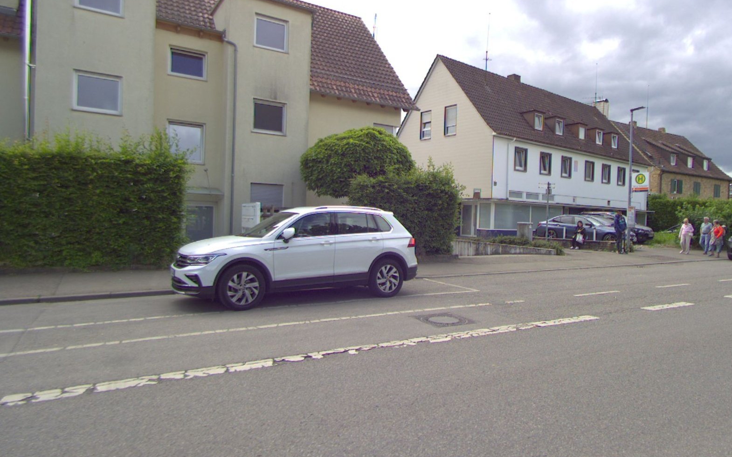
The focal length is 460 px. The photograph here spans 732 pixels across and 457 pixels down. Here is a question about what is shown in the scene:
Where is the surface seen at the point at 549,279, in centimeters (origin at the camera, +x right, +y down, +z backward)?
(450, 120, -1107)

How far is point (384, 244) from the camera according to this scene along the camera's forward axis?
28.1ft

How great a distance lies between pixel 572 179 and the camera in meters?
32.2

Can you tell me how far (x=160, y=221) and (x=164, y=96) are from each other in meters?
6.36

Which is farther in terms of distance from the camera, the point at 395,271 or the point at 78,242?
the point at 78,242

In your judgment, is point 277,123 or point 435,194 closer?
point 435,194

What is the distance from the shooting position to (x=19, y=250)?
9725 millimetres

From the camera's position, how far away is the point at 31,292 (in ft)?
26.1

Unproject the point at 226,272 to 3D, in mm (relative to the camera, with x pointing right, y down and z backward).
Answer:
(-2113, 647, -7134)

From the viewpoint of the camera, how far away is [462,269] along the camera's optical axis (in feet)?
41.1

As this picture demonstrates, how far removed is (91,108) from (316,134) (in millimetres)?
7396

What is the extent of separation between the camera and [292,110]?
16.4 meters

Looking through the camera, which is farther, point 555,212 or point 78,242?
point 555,212

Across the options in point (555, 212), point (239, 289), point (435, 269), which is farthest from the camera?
point (555, 212)

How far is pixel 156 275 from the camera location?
971cm

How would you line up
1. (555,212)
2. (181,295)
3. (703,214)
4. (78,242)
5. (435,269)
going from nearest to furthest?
(181,295) < (78,242) < (435,269) < (703,214) < (555,212)

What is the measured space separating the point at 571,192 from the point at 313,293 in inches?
1130

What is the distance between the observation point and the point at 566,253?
55.5 ft

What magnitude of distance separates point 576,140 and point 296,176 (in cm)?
2446

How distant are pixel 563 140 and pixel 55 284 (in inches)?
1191

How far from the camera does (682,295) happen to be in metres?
8.93

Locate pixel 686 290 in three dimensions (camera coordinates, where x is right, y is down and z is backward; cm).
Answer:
(688, 129, -951)

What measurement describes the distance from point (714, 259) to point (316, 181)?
1577 centimetres
